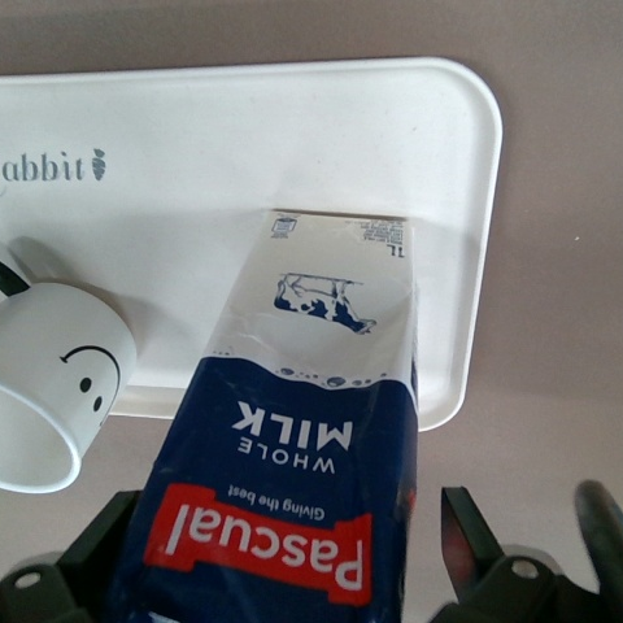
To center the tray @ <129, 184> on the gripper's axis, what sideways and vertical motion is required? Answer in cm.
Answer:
8.9 centimeters to the left, then 11.4 centimeters up
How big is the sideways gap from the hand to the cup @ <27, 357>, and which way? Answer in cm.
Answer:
13.6 centimeters to the left
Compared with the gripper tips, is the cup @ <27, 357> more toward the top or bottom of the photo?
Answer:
top
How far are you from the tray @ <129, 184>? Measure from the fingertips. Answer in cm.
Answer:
18.1 centimeters
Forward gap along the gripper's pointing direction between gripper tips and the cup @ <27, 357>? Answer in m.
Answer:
0.088 meters
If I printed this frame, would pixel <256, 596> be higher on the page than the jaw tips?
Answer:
no
